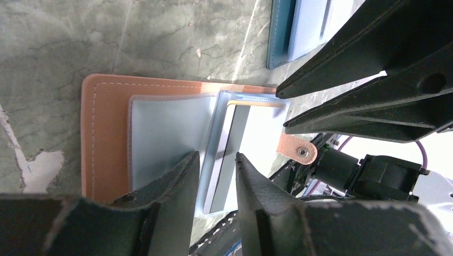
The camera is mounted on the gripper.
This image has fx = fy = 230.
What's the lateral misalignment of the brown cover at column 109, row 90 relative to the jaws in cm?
left 4.1 cm
